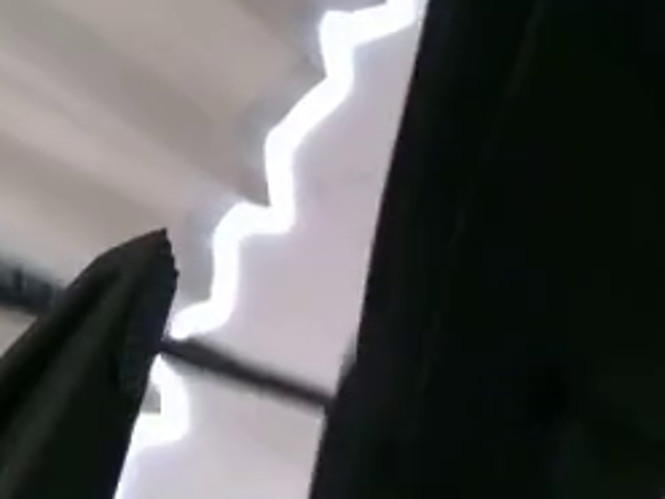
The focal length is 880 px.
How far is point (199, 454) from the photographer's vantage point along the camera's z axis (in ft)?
4.584

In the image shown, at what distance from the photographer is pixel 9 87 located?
1305 mm

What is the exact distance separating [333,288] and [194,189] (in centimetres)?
36.2

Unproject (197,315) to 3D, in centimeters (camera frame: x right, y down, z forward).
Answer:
(-22.3, 11.3, 150.4)

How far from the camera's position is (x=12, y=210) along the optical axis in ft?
4.537

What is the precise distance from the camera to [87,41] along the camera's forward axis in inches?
54.01

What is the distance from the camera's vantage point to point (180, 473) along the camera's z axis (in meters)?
1.404

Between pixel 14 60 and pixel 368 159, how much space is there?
533mm

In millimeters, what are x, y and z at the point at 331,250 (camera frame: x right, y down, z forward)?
(1, 4, 1393)

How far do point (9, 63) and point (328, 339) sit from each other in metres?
0.598

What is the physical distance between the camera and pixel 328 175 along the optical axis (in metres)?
1.452

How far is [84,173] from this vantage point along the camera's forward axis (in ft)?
4.754

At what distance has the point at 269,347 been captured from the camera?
4.571 ft

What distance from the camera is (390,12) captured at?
150.9cm

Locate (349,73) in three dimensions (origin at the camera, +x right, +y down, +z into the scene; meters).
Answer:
(0.033, -0.297, 1.506)
